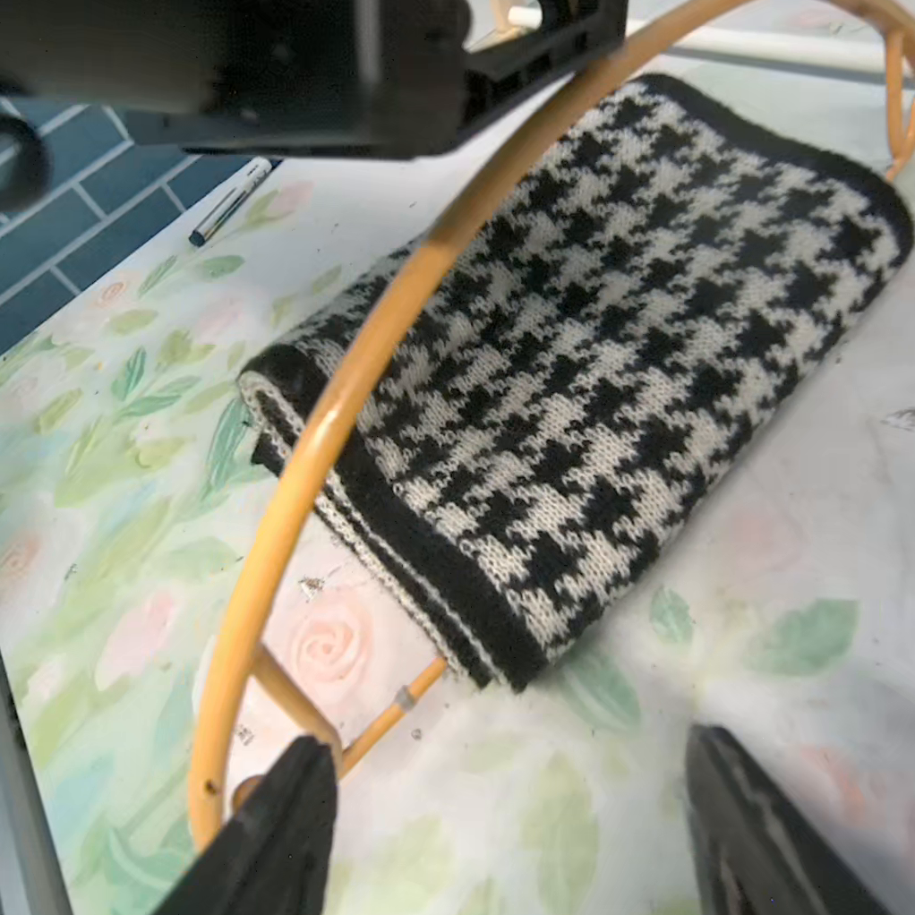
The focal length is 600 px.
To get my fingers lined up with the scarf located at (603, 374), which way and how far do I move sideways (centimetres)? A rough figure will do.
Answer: 3 centimetres right or so.
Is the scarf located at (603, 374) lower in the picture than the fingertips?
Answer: No.
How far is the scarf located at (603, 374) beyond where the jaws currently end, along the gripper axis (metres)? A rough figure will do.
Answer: 0.12 metres in the pointing direction.
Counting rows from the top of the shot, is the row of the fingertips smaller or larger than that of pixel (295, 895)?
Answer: The row number is smaller for the fingertips.
